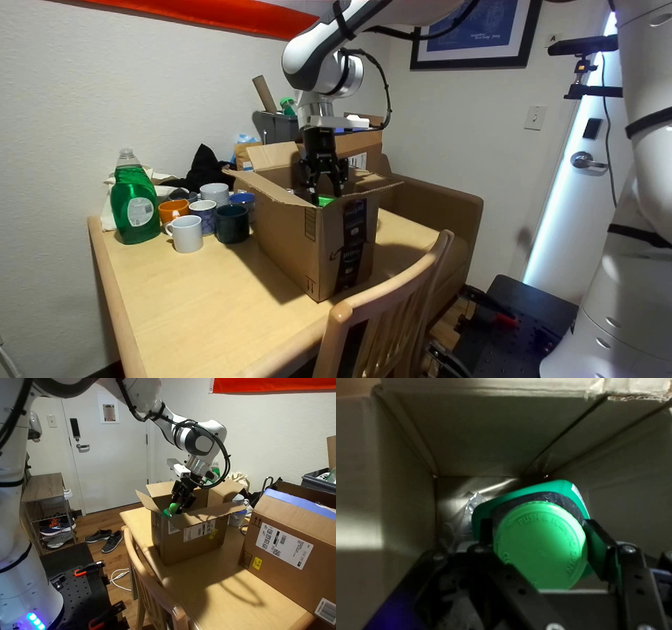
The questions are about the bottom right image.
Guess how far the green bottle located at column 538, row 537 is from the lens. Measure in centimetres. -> Roughly 15.1 cm.
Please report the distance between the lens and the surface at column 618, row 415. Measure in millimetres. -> Approximately 164 mm.
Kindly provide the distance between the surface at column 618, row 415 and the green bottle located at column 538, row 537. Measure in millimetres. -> About 91 mm apart.
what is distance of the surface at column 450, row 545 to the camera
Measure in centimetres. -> Depth: 32.0 cm.
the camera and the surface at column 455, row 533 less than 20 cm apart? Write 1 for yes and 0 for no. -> 0
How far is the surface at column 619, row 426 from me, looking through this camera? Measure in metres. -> Estimated at 0.182 m.
